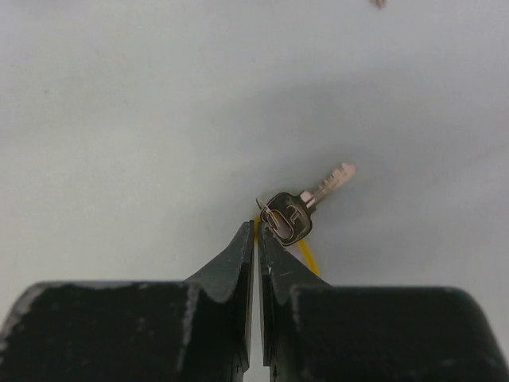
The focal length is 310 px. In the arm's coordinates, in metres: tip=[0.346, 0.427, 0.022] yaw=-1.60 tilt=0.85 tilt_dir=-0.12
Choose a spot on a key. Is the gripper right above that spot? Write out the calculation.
Key: pixel (306, 202)
Going straight down, the gripper lands at: (254, 226)
Offset right in the image ≈ 0.025 m
Offset up in the image ≈ 0.012 m
Image right, in the arm's axes = (cos(yaw), sin(yaw)) = (cos(-1.60), sin(-1.60)) = (-0.029, -1.000)
Image up, in the arm's axes = (-sin(yaw), cos(yaw)) = (1.000, -0.029)
Move = offset right × image right + offset up × image up = 0.025 × (-0.029, -1.000) + 0.012 × (1.000, -0.029) = (0.011, -0.025) m
Target = tip + move = (0.346, 0.427) + (0.011, -0.025) = (0.357, 0.402) m
Distance to move = √(0.011² + (-0.025)²) = 0.027 m
Lined up (within 0.02 m)? 0.027 ≥ 0.02, so no
